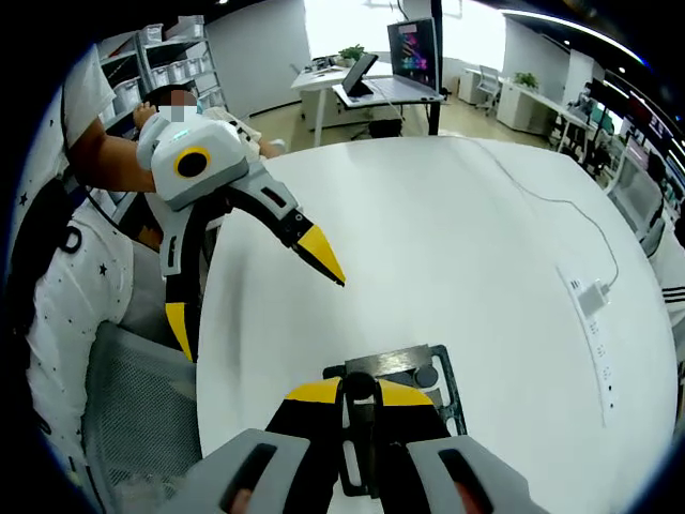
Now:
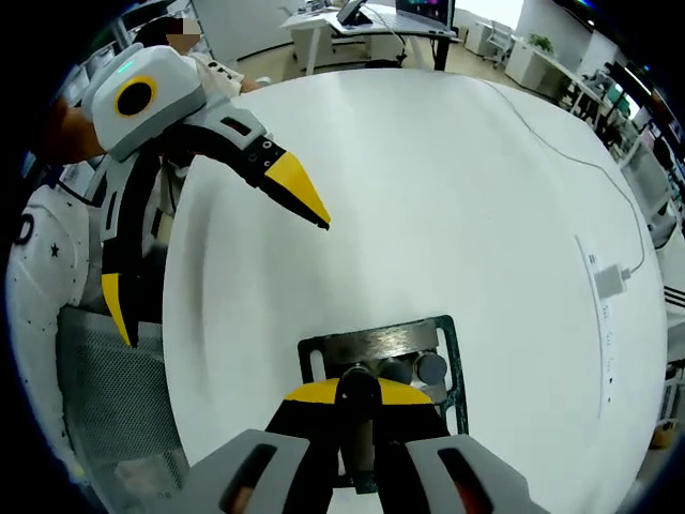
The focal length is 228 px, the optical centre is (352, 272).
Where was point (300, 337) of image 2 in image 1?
[324, 365]
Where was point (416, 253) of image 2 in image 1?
[415, 298]
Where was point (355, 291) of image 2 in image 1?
[368, 329]
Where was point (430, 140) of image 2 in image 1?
[425, 205]
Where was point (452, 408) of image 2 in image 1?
[451, 419]
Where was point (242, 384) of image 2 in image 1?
[272, 404]
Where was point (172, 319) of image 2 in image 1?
[208, 345]
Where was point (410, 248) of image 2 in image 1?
[410, 295]
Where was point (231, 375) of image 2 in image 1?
[263, 396]
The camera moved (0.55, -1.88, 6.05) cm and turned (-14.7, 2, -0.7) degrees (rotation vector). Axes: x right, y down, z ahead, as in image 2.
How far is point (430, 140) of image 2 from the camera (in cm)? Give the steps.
Match in image 1: (425, 205)
Lens distortion: too large to triangulate
Estimated depth ≈ 25.8 cm
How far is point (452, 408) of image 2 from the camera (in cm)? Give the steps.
Match in image 1: (451, 419)
Lens distortion: too large to triangulate
Estimated depth ≈ 16.5 cm
